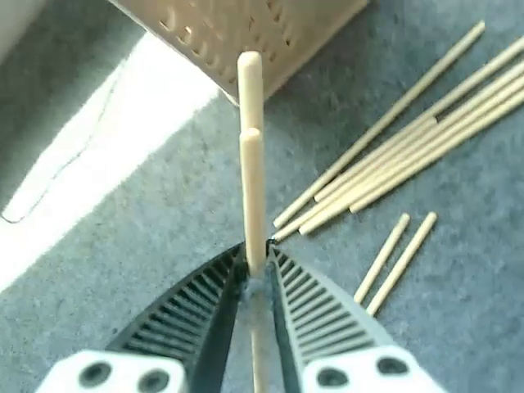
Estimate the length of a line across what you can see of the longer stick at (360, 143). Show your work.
True size ≈ 19.8 cm
Endpoints: (275, 226), (484, 24)
Apparent size = sqrt((484 - 275)^2 + (226 - 24)^2) = 291 px
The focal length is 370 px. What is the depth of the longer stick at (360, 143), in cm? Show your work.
Depth = focal length * true size / apparent size = 370 * 19.8 / 291 = 25.2 cm
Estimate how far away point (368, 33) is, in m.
0.272
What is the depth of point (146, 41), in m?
0.331
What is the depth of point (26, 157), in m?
0.363
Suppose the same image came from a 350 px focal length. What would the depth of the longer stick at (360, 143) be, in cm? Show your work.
Depth = focal length * true size / apparent size = 350 * 19.8 / 291 = 23.8 cm
